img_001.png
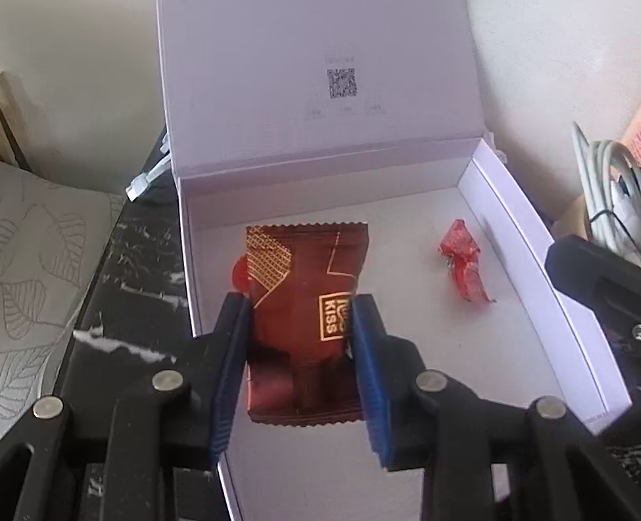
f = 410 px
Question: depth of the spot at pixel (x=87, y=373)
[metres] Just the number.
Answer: 0.216

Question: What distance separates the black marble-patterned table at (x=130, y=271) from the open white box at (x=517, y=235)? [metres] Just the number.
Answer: 0.270

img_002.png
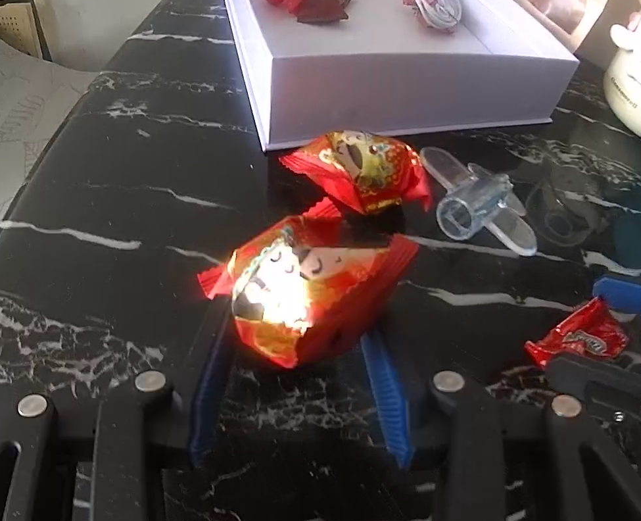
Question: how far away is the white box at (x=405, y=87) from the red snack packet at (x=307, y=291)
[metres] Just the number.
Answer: 0.154

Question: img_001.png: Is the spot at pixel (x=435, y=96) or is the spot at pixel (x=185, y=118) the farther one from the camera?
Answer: spot at pixel (x=435, y=96)

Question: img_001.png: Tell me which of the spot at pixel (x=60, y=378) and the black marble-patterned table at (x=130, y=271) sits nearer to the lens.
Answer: spot at pixel (x=60, y=378)

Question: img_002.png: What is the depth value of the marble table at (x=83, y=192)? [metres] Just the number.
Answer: 0.186

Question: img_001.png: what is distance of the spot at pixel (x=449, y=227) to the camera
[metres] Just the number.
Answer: 0.299

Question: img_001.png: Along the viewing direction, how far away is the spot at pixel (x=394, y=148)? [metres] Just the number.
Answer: 0.261

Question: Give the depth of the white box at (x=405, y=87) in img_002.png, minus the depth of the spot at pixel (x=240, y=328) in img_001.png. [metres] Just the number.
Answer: 0.093

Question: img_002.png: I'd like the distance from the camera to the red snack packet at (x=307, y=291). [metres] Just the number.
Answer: 0.094

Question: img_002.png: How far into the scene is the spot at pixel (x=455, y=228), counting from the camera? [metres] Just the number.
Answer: 0.190

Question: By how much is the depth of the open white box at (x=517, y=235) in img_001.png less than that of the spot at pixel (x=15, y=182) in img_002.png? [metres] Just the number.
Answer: 0.234

